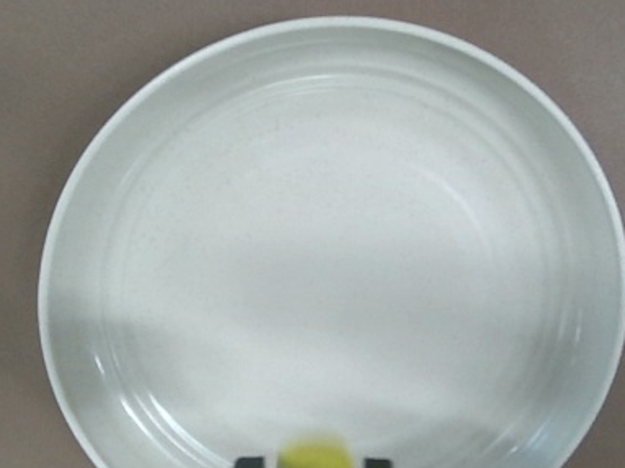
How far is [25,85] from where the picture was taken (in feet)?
0.712

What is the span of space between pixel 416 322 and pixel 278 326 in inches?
2.04

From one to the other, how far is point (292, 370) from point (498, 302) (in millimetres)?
82

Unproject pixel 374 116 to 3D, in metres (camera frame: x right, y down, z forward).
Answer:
(0.021, -0.040, 0.216)

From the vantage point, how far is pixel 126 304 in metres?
0.227

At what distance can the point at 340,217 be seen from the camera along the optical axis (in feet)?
0.738

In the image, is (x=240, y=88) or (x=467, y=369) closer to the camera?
(x=240, y=88)

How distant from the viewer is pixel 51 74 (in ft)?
0.710

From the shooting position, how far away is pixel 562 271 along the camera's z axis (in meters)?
0.221

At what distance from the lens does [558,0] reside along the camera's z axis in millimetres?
214

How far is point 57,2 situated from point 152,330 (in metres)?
0.113

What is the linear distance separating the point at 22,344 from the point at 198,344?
65 mm

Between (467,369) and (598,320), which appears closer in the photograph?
(598,320)

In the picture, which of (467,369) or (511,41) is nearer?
(511,41)

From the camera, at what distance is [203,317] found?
23.2 centimetres

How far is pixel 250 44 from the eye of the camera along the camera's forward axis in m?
0.192

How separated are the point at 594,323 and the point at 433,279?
0.060 meters

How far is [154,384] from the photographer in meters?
0.236

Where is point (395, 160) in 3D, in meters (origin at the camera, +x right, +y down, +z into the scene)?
(0.029, -0.025, 0.220)

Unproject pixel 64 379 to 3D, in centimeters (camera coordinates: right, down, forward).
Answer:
(-8.3, 4.9, 21.7)

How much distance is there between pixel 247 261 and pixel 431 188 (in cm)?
7.1
